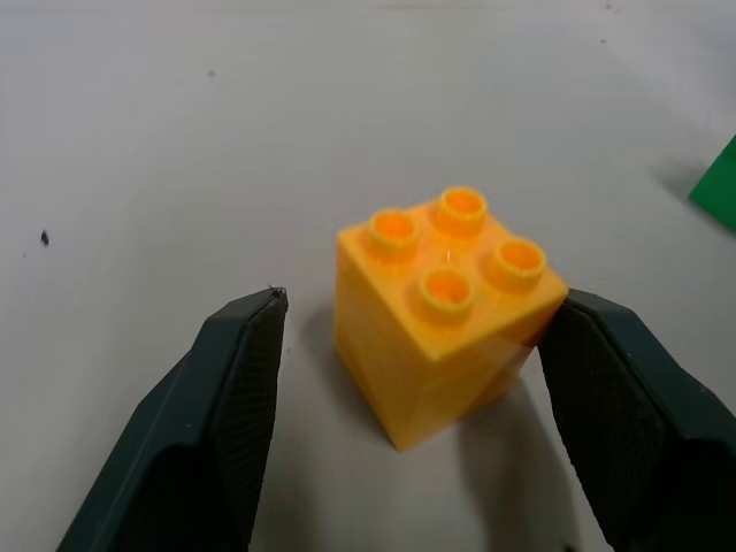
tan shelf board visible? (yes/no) No.
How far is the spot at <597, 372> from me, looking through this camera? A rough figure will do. Close to 3in.
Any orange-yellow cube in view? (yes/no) Yes.
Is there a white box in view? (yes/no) No.
